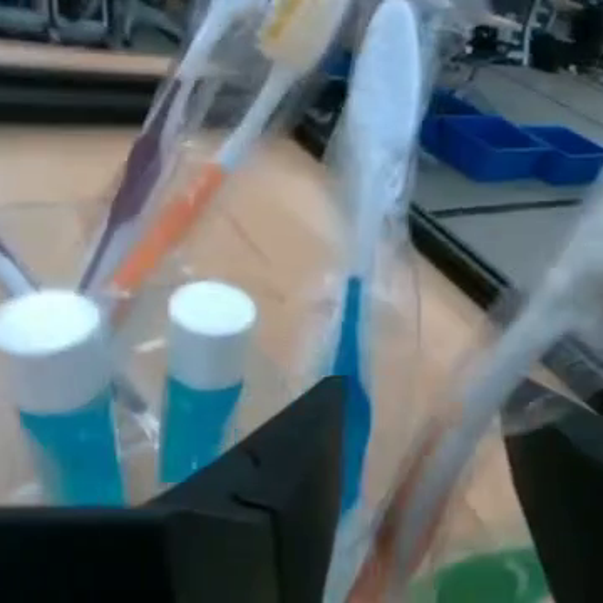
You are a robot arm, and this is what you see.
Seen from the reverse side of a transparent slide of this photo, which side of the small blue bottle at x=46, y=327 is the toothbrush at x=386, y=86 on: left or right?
Left
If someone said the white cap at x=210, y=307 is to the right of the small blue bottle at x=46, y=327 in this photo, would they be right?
Yes
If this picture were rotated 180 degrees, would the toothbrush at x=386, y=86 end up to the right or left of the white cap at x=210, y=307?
Left
